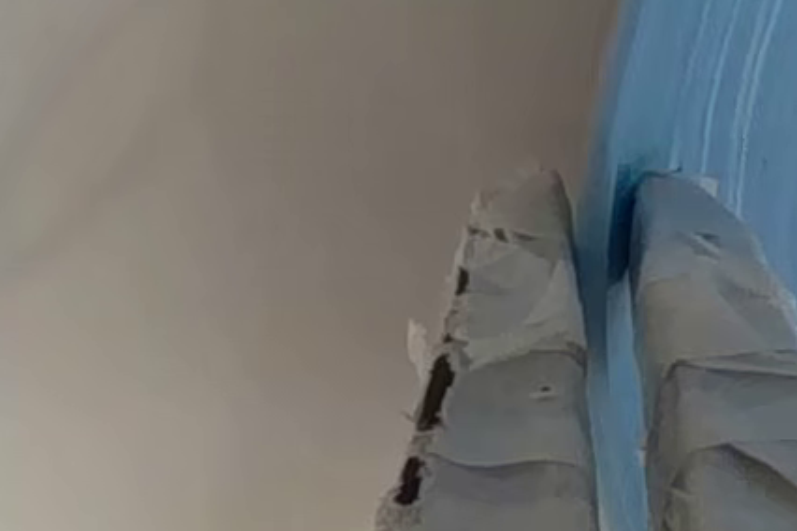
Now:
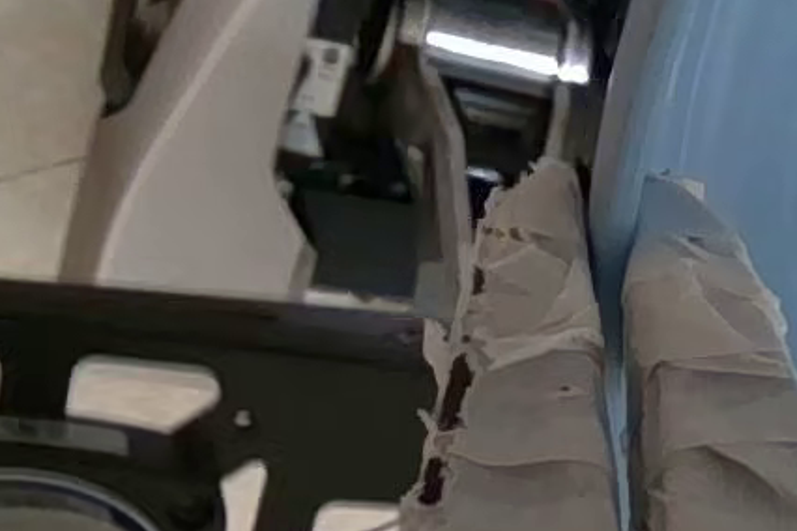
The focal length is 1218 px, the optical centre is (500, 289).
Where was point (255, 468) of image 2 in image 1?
out of view
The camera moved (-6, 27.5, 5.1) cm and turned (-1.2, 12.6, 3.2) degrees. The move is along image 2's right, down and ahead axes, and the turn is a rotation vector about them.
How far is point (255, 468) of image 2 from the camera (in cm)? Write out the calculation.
In image 1: out of view, so can't triangulate
Estimated depth ≈ 31.3 cm
